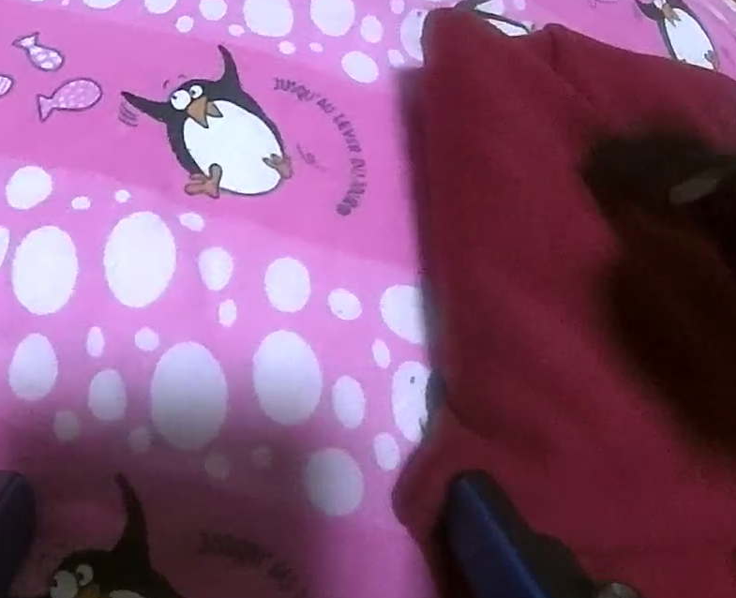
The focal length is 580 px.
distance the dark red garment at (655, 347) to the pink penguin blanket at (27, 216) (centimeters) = 16.5
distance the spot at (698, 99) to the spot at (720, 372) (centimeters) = 13.0
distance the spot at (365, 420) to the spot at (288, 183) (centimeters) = 7.0
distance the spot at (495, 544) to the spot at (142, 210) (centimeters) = 11.3
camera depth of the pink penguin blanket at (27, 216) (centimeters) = 12.6
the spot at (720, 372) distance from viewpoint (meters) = 0.137
